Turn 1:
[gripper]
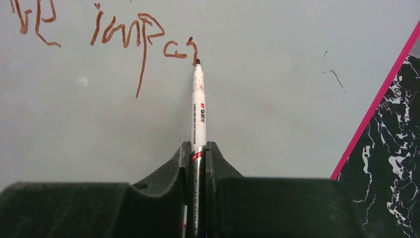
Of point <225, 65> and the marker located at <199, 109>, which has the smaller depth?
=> marker located at <199, 109>
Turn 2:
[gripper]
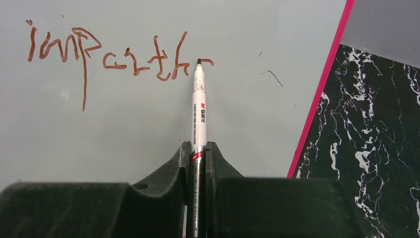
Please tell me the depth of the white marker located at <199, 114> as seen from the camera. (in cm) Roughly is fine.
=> 14
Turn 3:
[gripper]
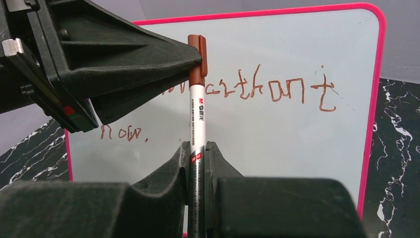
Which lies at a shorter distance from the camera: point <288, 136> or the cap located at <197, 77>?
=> cap located at <197, 77>
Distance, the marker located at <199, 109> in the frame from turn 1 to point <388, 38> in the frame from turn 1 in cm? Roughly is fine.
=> 15
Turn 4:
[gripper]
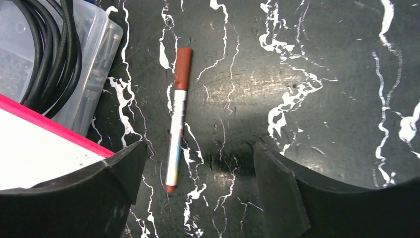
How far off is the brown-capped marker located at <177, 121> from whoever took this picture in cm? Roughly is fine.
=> 21
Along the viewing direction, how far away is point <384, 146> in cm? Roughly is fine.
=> 18
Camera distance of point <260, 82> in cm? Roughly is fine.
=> 20
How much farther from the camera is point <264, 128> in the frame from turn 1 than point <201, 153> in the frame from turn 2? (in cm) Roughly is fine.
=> 7
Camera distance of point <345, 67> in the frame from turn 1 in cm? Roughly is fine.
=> 17
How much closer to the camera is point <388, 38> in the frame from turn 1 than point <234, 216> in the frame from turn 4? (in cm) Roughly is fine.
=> 5
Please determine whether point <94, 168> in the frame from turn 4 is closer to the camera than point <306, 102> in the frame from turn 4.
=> yes
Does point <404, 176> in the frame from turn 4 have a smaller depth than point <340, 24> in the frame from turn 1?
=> no
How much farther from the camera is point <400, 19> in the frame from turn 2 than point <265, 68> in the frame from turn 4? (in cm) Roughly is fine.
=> 25
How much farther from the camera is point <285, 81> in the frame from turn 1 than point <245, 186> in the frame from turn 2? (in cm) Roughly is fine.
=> 14
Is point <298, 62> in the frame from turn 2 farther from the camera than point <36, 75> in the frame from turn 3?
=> yes
